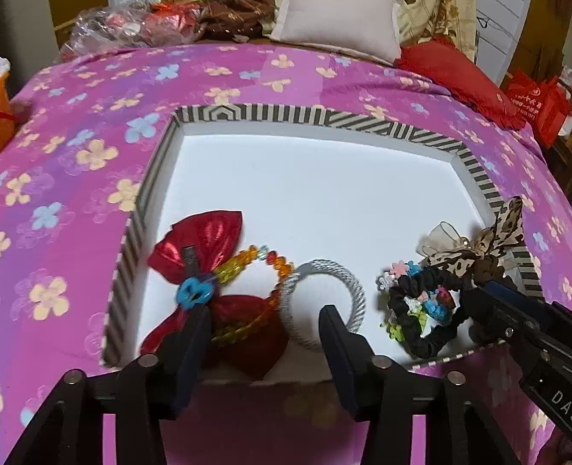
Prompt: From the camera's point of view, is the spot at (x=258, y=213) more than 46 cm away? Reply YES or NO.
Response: NO.

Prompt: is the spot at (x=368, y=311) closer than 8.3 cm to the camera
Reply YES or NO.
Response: NO.

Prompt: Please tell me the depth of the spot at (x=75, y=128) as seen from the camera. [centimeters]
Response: 25 cm.

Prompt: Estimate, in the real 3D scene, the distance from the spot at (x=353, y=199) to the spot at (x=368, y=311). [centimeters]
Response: 10 cm.

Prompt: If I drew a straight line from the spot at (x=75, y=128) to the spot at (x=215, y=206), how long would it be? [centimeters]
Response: 26 cm.

